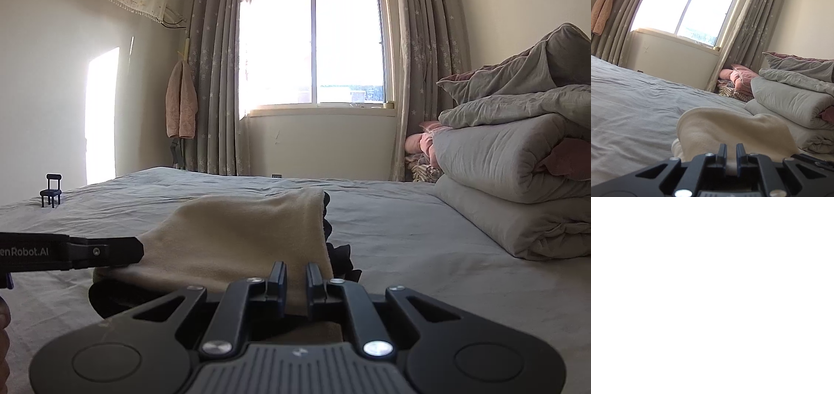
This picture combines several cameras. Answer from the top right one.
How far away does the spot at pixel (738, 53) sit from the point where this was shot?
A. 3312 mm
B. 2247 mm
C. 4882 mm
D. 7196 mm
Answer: B. 2247 mm
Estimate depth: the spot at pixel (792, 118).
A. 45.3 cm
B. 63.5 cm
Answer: B. 63.5 cm
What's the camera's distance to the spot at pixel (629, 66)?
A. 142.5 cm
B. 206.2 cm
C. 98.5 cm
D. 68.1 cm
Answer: B. 206.2 cm
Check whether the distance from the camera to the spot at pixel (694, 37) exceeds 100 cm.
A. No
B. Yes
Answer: B. Yes
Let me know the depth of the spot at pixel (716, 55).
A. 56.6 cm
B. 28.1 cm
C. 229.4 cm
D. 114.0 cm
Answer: C. 229.4 cm
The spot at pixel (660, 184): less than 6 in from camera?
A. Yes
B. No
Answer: A. Yes
